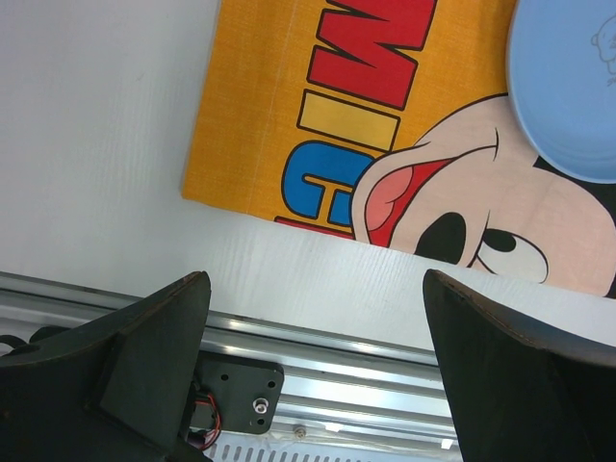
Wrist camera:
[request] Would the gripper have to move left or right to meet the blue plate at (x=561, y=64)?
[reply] The answer is right.
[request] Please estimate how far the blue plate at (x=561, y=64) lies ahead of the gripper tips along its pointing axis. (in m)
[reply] That'd be 0.190 meters.
